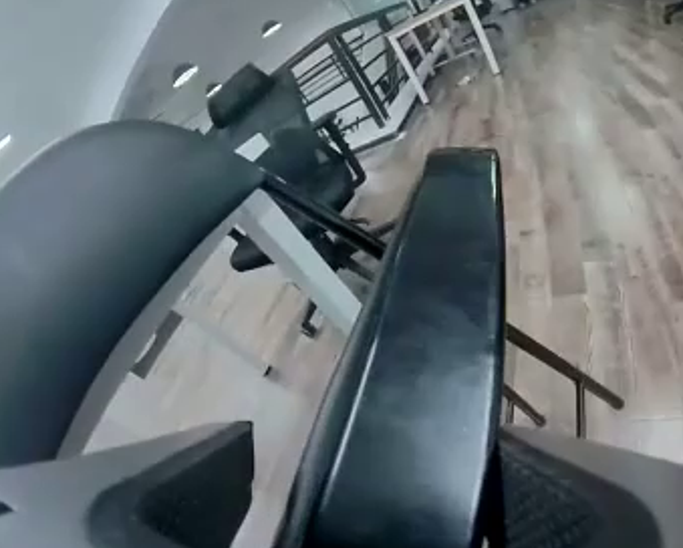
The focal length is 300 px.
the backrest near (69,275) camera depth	0.229 metres
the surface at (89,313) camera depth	0.242 metres
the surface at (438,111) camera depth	2.365 metres
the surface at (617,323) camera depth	0.620 metres
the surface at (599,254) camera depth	0.769 metres
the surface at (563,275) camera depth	0.810 metres
